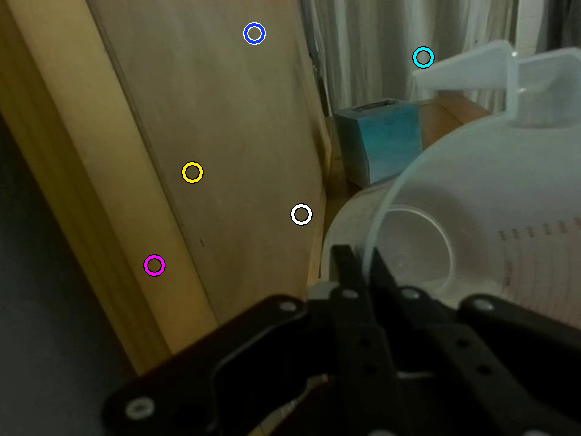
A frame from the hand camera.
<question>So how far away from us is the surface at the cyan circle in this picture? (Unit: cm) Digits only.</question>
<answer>165.8</answer>
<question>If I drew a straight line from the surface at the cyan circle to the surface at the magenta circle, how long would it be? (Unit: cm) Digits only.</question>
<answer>168.9</answer>
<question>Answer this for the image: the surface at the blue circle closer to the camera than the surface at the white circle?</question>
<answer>yes</answer>
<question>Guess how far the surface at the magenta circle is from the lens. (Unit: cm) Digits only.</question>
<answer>17.9</answer>
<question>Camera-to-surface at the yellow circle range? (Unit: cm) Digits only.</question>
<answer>23.2</answer>
